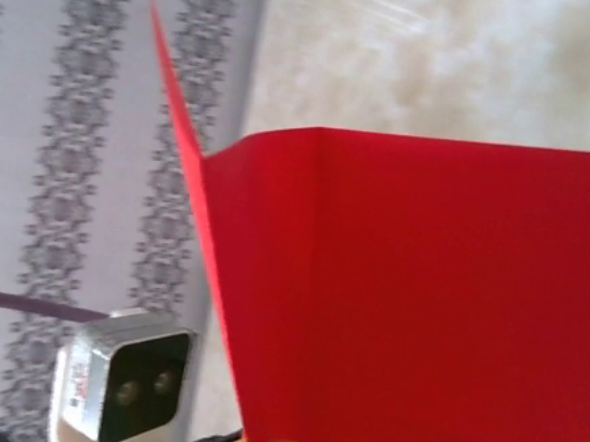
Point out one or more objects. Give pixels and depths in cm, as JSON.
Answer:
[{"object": "paper", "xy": [468, 312], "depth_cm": 15.4}]

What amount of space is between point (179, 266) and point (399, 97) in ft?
1.204

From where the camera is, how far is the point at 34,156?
1.878ft

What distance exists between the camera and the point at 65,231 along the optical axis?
59.2 centimetres

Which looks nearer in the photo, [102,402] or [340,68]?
[102,402]

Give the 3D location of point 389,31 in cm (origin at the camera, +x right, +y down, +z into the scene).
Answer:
(7.1, -14.3, 41.9)

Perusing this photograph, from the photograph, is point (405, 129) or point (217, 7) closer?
point (405, 129)

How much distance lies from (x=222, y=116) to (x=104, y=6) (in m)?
0.178

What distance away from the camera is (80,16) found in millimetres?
586

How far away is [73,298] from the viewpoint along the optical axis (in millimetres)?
602

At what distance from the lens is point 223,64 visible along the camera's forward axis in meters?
0.666

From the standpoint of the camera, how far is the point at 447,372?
5.95 inches

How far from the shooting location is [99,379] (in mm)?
169

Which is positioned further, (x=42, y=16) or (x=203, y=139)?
(x=203, y=139)

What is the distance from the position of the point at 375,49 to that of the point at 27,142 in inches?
14.99

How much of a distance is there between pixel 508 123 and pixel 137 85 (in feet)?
1.487

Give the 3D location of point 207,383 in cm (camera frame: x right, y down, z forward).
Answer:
(-10.4, 19.4, 61.8)

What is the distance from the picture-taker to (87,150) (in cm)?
59.8
